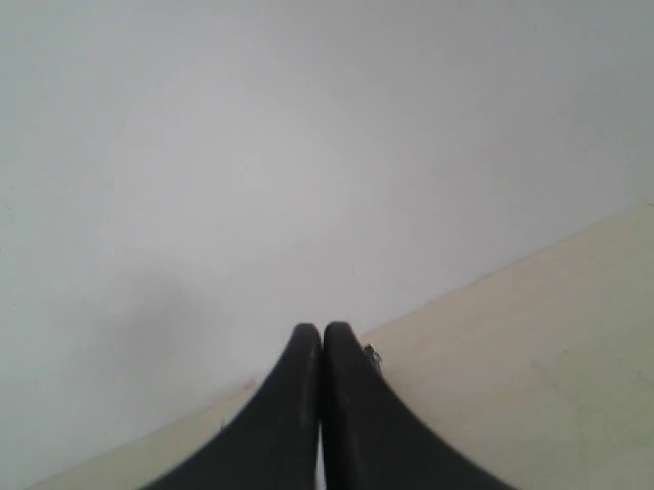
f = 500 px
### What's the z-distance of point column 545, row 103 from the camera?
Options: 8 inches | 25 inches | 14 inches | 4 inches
25 inches

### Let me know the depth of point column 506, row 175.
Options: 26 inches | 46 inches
26 inches

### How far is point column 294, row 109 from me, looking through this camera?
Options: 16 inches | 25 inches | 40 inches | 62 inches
25 inches

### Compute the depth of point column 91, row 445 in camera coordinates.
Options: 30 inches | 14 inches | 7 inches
30 inches

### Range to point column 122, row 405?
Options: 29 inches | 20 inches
29 inches

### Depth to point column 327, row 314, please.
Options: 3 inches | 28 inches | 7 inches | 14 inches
28 inches

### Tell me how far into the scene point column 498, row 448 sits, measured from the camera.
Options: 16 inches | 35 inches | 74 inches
16 inches

